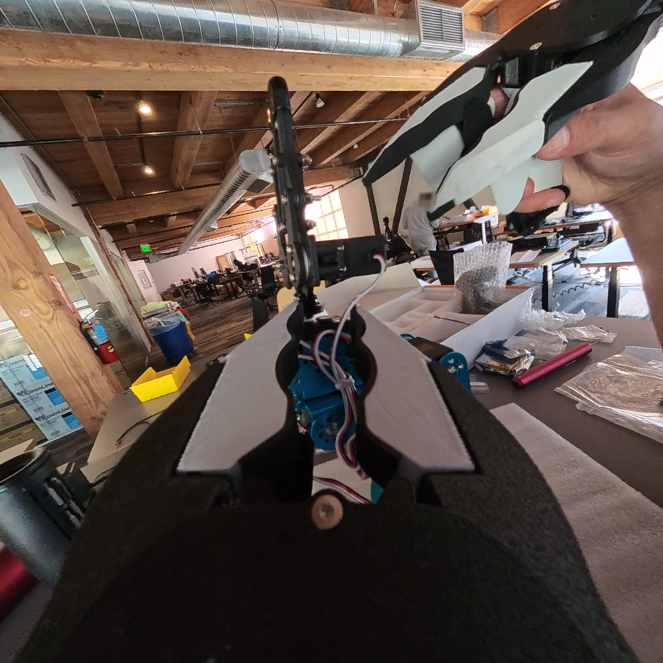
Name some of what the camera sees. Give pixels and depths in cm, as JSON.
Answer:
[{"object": "dark cylinder", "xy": [21, 502], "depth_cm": 24.1}, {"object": "red tube", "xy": [552, 364], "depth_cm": 44.9}]

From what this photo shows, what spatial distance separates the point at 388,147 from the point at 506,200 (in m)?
0.084

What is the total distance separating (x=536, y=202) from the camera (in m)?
0.214

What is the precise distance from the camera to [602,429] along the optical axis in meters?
0.336

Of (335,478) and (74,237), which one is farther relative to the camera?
(74,237)

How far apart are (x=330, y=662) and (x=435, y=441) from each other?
0.044 m

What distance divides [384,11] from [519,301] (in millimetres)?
4053

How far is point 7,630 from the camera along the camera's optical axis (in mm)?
296

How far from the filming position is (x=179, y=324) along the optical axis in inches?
181.38

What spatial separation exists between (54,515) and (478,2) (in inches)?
188.31

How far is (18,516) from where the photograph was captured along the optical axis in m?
0.240

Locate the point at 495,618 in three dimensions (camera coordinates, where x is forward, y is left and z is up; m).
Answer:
(0.040, -0.024, -0.041)

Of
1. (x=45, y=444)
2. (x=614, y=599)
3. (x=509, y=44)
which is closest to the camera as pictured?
(x=509, y=44)

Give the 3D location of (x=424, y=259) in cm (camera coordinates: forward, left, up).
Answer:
(313.9, -104.6, 81.3)

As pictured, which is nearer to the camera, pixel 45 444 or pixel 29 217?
pixel 29 217

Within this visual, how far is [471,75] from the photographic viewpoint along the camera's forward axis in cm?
18.4

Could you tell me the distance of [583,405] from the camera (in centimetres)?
37.5

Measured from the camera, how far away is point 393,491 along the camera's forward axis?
0.058 meters
